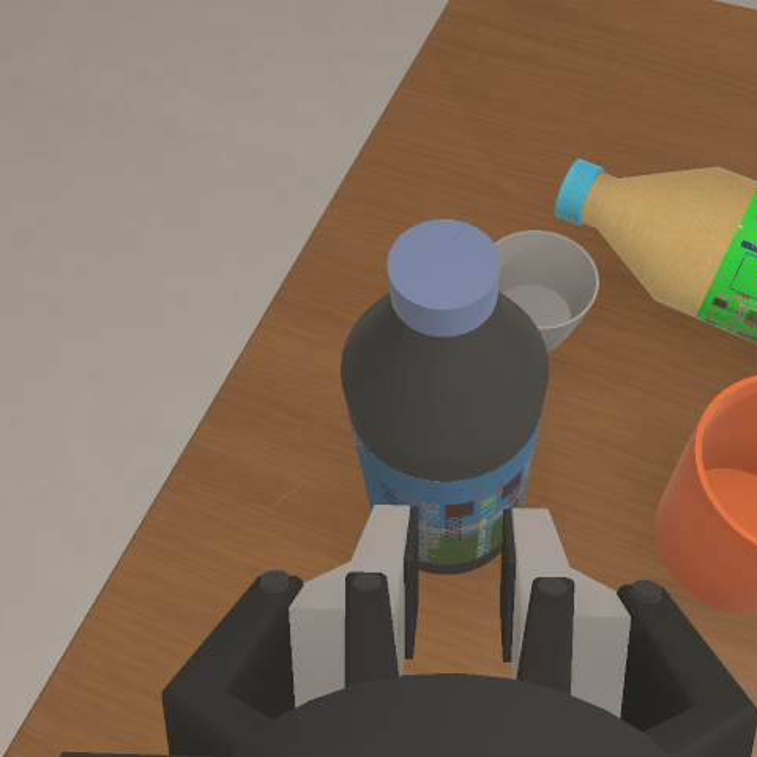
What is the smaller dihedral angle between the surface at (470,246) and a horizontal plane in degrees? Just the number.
0
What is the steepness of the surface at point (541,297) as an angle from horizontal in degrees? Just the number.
0
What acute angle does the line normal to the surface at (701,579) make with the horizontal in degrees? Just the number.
3
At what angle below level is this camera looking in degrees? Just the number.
60
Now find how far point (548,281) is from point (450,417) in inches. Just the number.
7
